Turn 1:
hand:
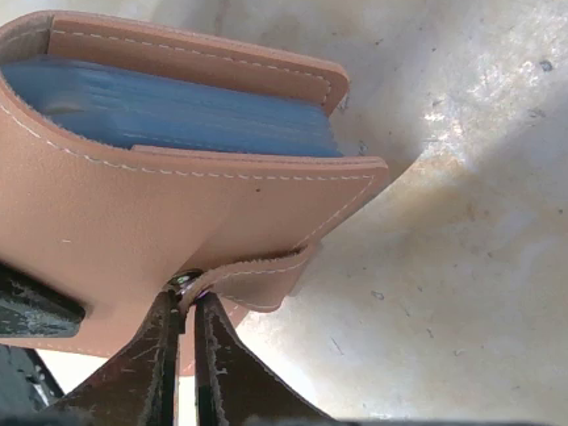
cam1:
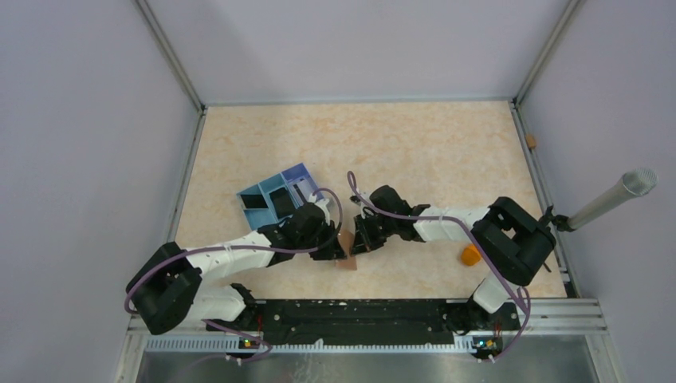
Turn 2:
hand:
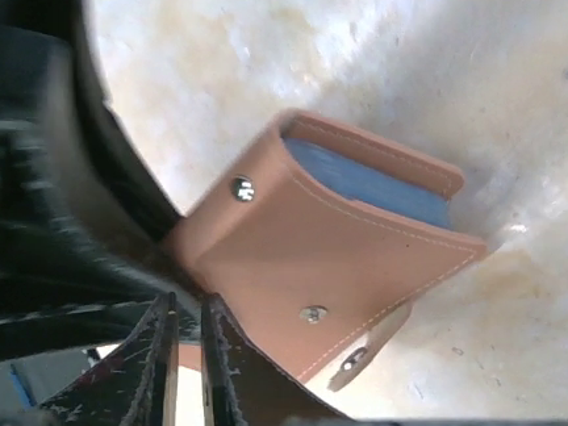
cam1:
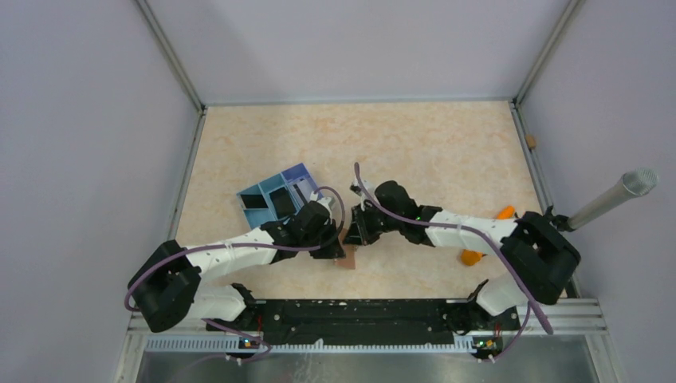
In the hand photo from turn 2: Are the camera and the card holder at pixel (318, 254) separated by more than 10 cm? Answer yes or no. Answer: Yes
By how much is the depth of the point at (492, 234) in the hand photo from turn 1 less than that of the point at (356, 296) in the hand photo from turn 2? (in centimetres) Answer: 5.3 cm
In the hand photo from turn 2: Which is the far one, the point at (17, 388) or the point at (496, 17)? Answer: The point at (17, 388)
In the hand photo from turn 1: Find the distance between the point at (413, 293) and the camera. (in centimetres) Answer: About 13.6 cm
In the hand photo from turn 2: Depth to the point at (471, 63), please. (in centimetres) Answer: About 18.7 cm
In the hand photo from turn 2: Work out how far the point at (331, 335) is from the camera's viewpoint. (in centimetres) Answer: About 19.5 cm
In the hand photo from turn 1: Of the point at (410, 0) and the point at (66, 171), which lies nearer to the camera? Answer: The point at (66, 171)
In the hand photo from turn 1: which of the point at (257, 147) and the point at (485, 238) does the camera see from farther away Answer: The point at (485, 238)
